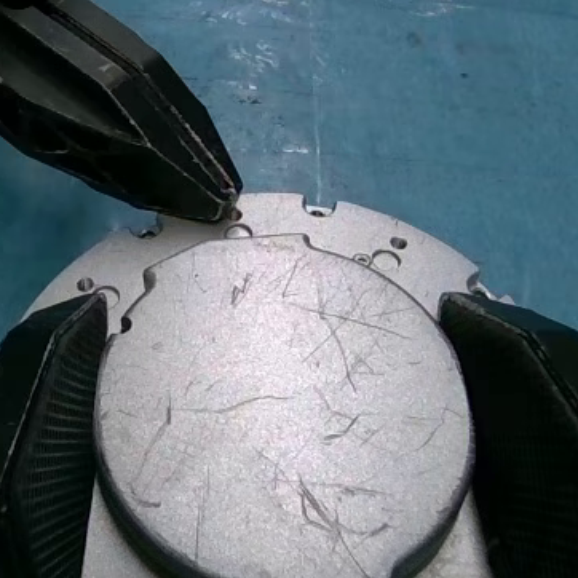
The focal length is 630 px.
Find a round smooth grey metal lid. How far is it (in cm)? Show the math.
Position in the image: (281, 412)
Edges: (112, 347), (453, 515)
Size in pixels = sqrt((453 - 112)**2 + (515 - 347)**2) = 380 px
Real size ~ 4.9 cm
Depth = focal length * real size / size in pixels = 630 * 4.9 / 380 = 8.1 cm
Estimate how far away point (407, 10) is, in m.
0.25
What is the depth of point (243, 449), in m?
0.08
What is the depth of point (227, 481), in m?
0.08
